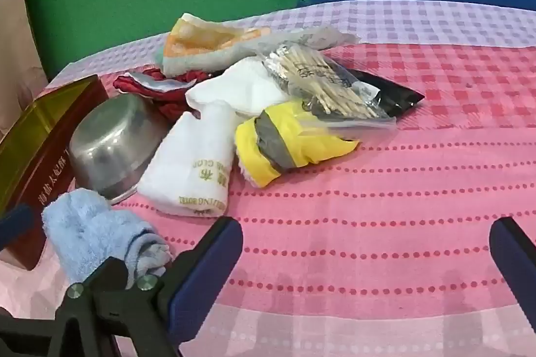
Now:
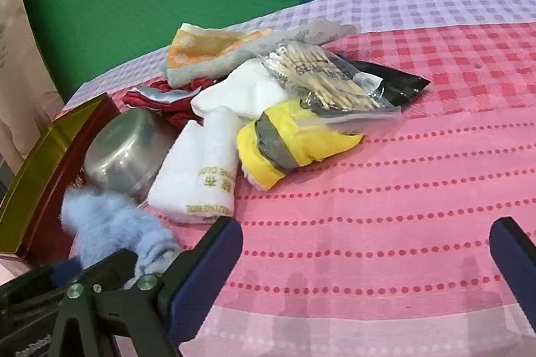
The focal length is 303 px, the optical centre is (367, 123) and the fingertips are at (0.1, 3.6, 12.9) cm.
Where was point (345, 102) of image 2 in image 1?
[346, 109]
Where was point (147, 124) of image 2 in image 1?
[138, 111]
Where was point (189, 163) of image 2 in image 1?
[182, 154]
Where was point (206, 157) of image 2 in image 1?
[202, 149]
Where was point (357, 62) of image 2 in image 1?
[354, 71]
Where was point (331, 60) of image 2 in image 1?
[330, 66]
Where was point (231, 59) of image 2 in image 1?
[228, 54]
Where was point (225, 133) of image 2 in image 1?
[223, 128]
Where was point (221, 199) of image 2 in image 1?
[216, 193]
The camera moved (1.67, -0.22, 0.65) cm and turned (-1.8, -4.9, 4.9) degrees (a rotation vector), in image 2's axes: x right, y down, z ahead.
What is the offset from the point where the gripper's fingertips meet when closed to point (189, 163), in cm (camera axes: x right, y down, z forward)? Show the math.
Match in image 1: (182, 154)
Lens distortion: significant, but it mostly cancels in the depth
With the camera's turn undone = (182, 154) rotated by (1.8, 4.9, -4.9) degrees = (219, 157)
Parallax in x = 219 - 189 = 30 px
Pixels from centre = 219 - 367 = -148 px
Depth = (focal length * move right - pixels from centre * move ahead) / parallax = (303 * 1.67 - (-148) * 0.65) / 30 = (506.01 - (-96.2)) / 30 = 602.21 / 30 = 20.1 cm
Right of the camera: about -13.6 cm
Down from the camera: about 3.0 cm
Offset = (right, down, depth) - fingertips = (-13.6, 3.0, 20.1) - (0.1, 3.6, 12.9) = (-13.7, -0.6, 7.2) cm
Between the fingers? no
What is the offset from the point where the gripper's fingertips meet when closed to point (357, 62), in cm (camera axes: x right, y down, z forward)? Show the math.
Match in image 1: (354, 71)
Lens distortion: small
With the camera's turn undone = (354, 71) rotated by (1.8, 4.9, -4.9) degrees = (375, 61)
Parallax in x = 375 - 357 = 18 px
Pixels from centre = 375 - 367 = 8 px
Depth = (focal length * move right - pixels from centre * move ahead) / parallax = (303 * 1.67 - 8 * 0.65) / 18 = (506.01 - 5.2) / 18 = 500.81 / 18 = 27.8 cm
Right of the camera = (x - centre x) * depth / focal length = (357 - 367) * 27.8 / 303 = -0.9 cm
Down from the camera = (y - centre y) * depth / focal length = (62 - 123) * 27.8 / 303 = -5.6 cm
Offset = (right, down, depth) - fingertips = (-0.9, -5.6, 27.8) - (0.1, 3.6, 12.9) = (-1.0, -9.2, 14.9) cm
Between the fingers? no
